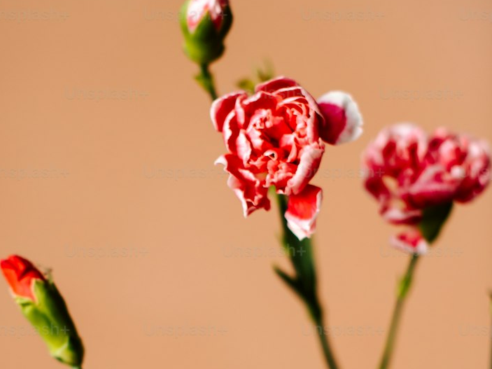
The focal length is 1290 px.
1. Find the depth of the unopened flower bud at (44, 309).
36 cm.
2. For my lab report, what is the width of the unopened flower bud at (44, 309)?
roughly 1 cm
